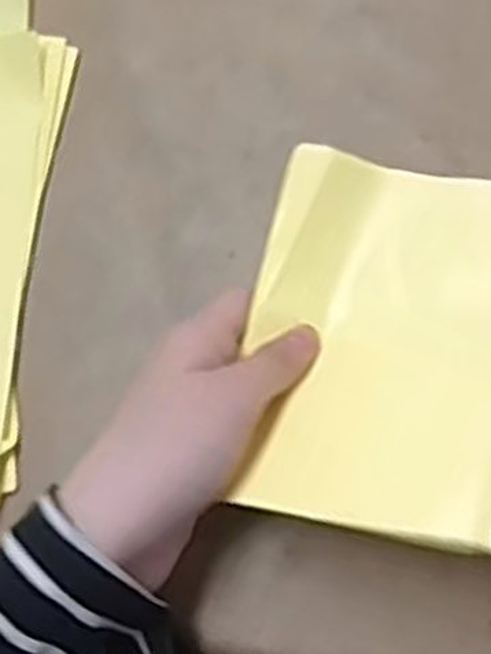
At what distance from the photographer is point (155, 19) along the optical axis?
483 mm

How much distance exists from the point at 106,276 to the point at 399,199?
136 millimetres

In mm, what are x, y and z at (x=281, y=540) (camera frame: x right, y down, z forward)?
(15, 84, 391)

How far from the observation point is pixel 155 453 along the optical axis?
34.4 centimetres

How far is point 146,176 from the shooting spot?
45.9 cm

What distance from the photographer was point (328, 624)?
384mm

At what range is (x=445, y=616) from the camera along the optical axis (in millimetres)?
383

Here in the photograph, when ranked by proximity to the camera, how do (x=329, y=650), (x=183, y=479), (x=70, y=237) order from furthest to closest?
1. (x=70, y=237)
2. (x=329, y=650)
3. (x=183, y=479)

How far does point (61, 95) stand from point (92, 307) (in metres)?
0.11

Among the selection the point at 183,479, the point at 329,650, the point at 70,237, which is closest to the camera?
the point at 183,479

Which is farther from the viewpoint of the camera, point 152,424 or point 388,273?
point 388,273

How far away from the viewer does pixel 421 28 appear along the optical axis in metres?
0.47

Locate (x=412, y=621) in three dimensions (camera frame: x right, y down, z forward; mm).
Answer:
(65, 115, 384)

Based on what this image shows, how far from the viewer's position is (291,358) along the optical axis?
15.36 inches

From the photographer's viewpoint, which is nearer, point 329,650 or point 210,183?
point 329,650

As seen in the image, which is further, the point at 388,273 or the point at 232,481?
the point at 388,273

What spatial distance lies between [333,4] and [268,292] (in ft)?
0.55

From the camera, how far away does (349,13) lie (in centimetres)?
47.5

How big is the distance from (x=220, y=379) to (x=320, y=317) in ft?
0.19

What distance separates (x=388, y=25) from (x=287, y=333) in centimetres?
17.8

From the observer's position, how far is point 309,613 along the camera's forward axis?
1.261 ft

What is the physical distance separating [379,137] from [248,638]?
22.7cm

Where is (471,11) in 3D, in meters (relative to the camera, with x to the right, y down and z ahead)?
(0.111, -0.157, 0.471)
